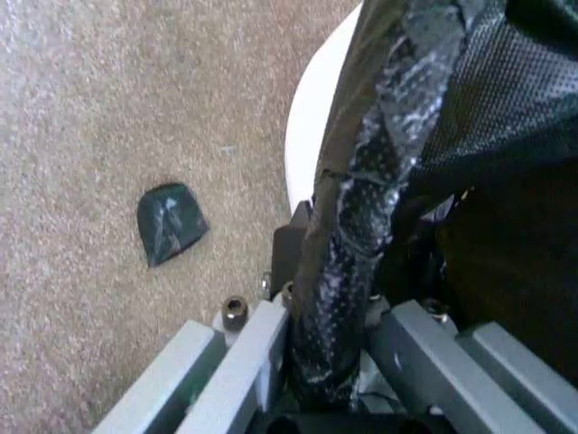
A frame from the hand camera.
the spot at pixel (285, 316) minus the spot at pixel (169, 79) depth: -19 cm
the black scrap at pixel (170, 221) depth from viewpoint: 29 cm
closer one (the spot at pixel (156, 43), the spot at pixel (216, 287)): the spot at pixel (156, 43)
